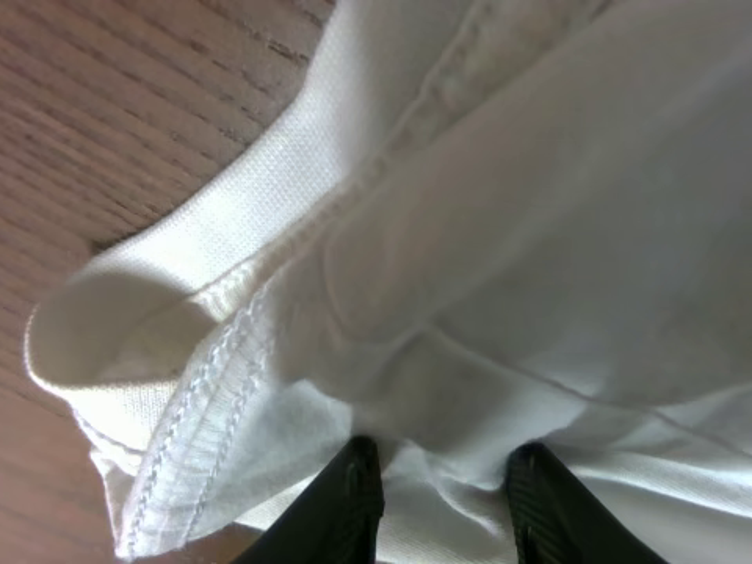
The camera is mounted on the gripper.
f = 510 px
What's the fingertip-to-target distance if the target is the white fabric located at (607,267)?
5.2 cm
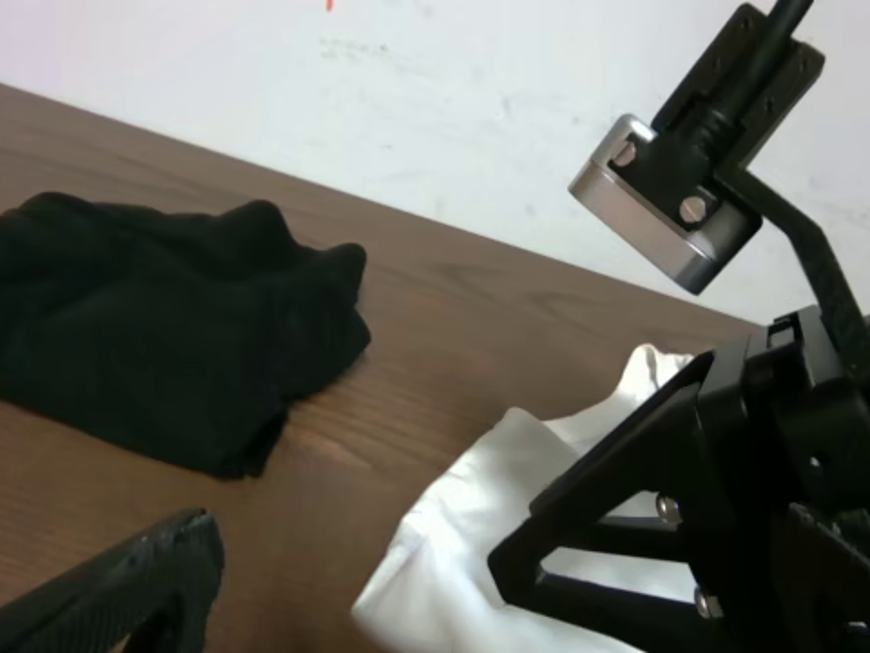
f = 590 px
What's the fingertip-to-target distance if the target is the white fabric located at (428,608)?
18.5 cm
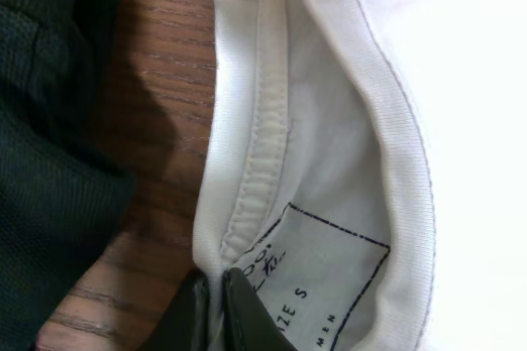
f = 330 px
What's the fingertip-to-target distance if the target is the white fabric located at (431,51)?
9.8 cm
